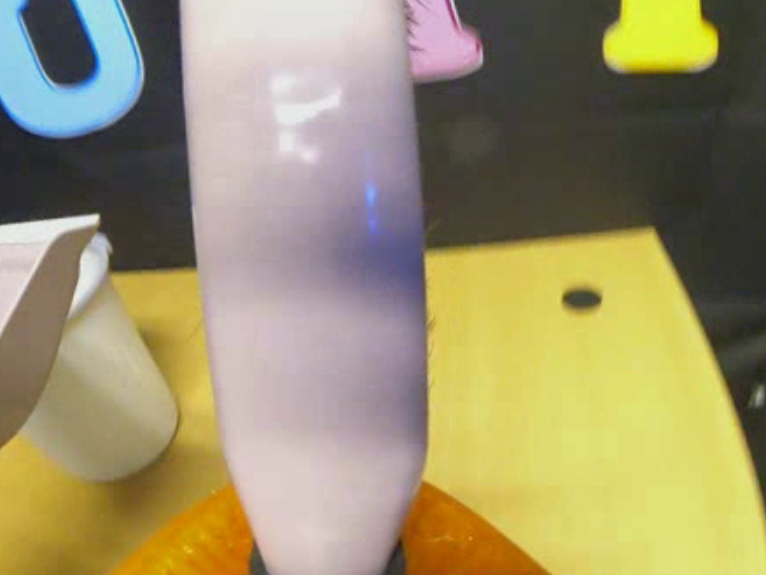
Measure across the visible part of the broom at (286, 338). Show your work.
Real span ~ 3.4 cm
Edge pixels: (208, 344), (426, 328)
Span in pixels = sqrt((426 - 208)**2 + (344 - 328)**2) = 219 px
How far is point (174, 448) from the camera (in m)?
0.558
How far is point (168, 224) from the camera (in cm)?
85.0
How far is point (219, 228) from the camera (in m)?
0.082
